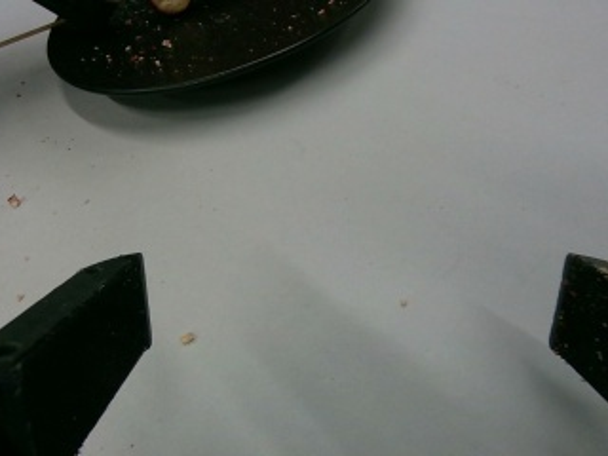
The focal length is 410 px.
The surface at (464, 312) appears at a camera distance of 118 mm.
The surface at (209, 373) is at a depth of 125 mm.
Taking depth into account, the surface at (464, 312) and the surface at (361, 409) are 40 mm apart.
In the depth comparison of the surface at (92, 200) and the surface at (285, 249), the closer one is the surface at (285, 249).
